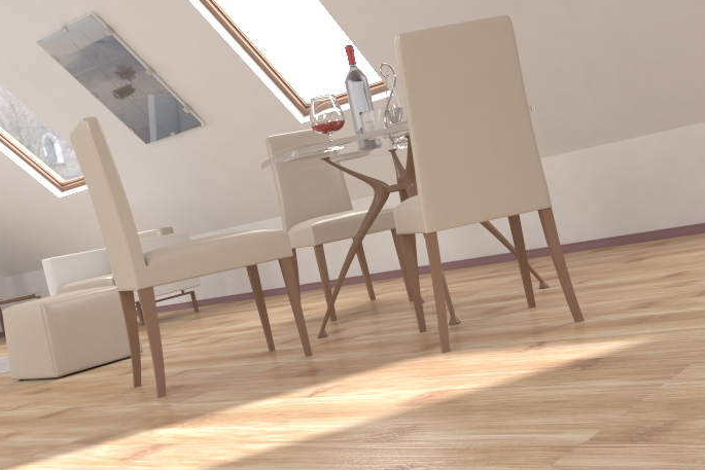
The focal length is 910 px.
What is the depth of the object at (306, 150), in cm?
367.7
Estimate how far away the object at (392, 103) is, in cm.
390.7
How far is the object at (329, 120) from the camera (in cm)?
351.8
